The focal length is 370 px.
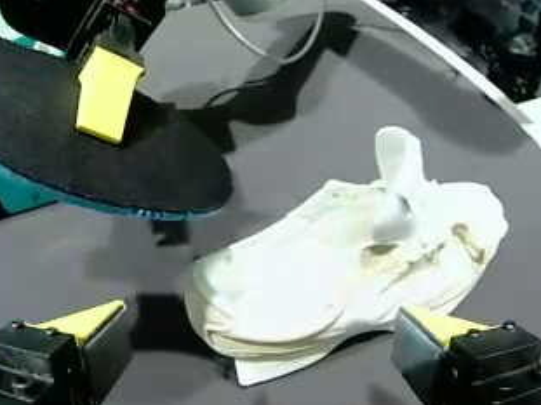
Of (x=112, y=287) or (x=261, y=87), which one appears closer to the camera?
(x=112, y=287)

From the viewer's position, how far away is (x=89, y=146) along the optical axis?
5.31 inches

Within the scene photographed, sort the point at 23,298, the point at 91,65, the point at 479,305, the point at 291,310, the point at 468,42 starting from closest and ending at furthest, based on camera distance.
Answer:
the point at 91,65, the point at 291,310, the point at 479,305, the point at 23,298, the point at 468,42

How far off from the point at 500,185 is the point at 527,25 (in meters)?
2.10

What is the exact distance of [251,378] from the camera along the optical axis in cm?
27.0

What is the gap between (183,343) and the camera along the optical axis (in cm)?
30.8

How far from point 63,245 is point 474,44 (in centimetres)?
249.6

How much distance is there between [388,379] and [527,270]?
0.604 feet

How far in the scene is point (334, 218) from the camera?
249mm

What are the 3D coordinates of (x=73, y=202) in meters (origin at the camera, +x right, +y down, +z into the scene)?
(-0.069, 0.001, 0.116)

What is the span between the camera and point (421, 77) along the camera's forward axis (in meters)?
0.53

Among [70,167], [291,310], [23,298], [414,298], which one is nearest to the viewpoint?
[70,167]

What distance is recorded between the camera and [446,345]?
8.1cm

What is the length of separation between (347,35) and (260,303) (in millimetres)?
581

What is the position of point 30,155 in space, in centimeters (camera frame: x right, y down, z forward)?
(-8.4, -1.5, 10.9)

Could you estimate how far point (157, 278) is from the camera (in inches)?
13.87

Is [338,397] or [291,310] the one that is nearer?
[291,310]

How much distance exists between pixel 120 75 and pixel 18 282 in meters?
0.35

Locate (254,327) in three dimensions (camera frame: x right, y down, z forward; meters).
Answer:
(-0.010, 0.079, 0.222)

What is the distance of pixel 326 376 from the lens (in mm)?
277

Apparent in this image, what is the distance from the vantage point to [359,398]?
26.1 centimetres

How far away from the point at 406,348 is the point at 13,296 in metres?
0.43

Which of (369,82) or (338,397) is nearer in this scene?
(338,397)
